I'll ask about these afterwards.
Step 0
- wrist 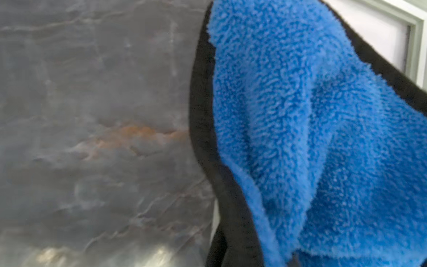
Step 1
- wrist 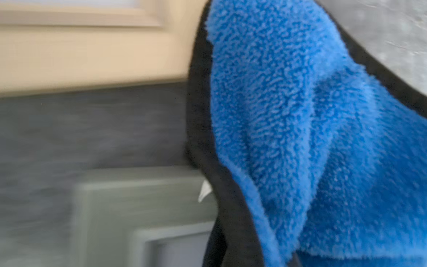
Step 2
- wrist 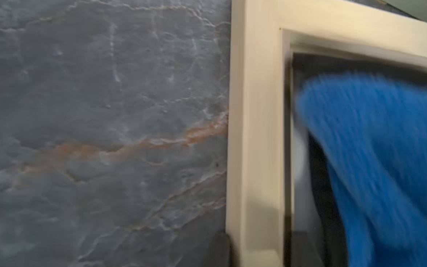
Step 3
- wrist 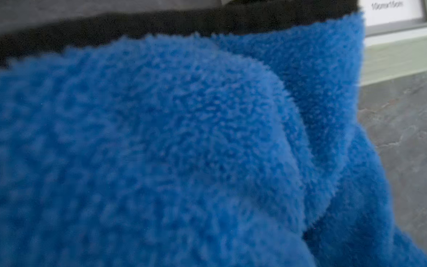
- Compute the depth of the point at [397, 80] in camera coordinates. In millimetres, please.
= 130
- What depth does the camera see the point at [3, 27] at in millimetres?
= 107
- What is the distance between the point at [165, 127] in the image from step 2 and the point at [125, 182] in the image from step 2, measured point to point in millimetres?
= 24
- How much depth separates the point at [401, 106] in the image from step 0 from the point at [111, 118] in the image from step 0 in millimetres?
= 35
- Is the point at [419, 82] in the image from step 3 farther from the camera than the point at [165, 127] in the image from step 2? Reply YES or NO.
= YES.
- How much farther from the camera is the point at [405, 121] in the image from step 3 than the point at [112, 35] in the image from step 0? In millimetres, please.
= 31
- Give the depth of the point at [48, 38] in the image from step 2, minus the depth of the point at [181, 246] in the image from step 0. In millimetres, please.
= -29
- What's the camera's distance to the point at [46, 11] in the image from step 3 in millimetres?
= 108
